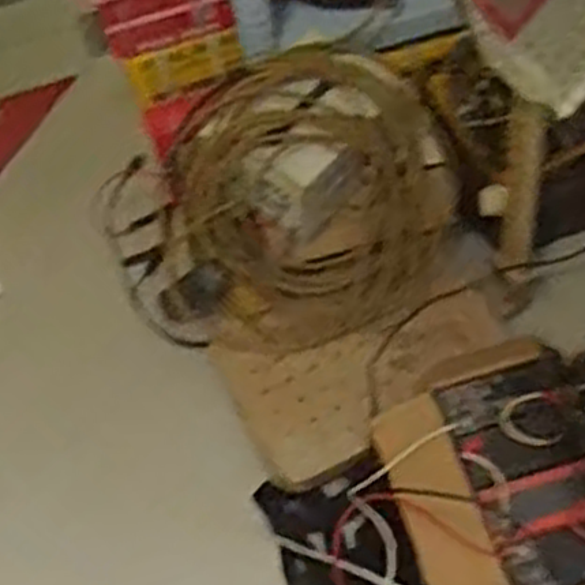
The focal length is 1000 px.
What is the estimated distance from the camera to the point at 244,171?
4.694ft

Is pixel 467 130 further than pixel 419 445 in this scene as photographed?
Yes

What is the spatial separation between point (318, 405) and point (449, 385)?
226 mm

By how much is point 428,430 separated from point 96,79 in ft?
3.377

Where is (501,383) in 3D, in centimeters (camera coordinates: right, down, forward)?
(28.3, 12.4, 134.5)

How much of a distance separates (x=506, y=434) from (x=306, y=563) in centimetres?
35.0

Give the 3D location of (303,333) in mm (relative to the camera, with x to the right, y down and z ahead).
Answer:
(17, 63, 1538)

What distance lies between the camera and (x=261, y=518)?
4.813ft

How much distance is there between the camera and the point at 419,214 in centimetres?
152.1

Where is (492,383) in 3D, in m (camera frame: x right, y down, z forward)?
(0.272, 0.124, 1.346)

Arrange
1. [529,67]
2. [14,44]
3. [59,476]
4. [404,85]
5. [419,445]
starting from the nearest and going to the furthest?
1. [529,67]
2. [419,445]
3. [404,85]
4. [59,476]
5. [14,44]

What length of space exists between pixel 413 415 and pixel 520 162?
0.363m

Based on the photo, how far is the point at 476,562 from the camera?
122.2 cm

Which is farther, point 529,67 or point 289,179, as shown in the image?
point 289,179

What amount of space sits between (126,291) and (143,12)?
47.4cm

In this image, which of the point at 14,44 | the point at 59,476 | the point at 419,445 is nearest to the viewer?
the point at 419,445

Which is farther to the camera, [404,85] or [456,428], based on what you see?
[404,85]

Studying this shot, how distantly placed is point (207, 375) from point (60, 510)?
313 mm

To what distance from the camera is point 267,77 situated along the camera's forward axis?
4.836 feet

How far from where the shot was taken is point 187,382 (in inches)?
63.01

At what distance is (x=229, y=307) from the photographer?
1.547 metres

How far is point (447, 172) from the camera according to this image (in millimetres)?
1537

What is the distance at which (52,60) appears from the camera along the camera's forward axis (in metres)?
2.077
